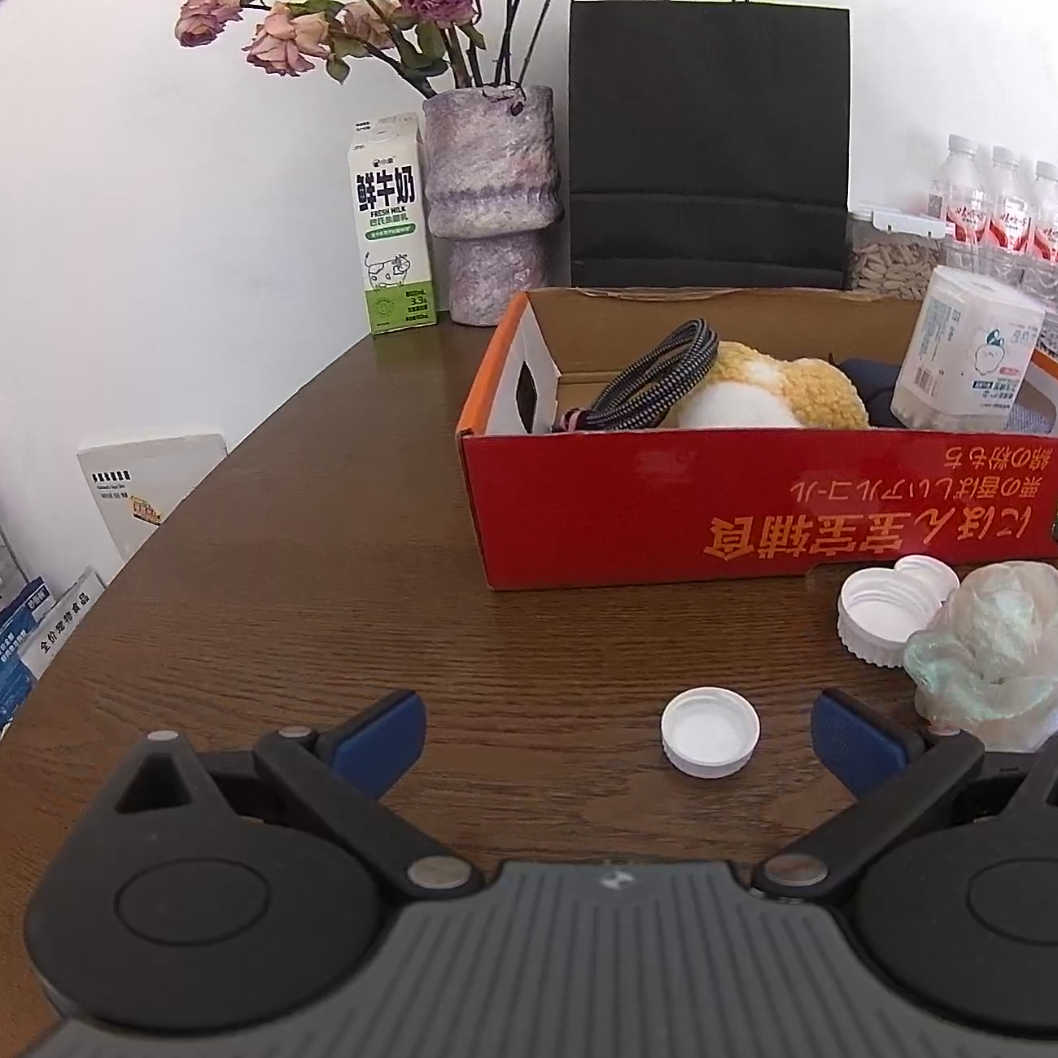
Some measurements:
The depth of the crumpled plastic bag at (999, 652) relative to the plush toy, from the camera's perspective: closer.
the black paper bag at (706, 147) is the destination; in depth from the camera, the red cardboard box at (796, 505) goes farther
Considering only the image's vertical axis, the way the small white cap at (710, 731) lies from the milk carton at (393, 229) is down.
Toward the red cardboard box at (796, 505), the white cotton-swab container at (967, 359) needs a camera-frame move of 3.8 inches to the left, 2.8 inches down and 0.8 inches back.
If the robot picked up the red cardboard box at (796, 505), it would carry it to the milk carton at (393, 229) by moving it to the left in the frame.
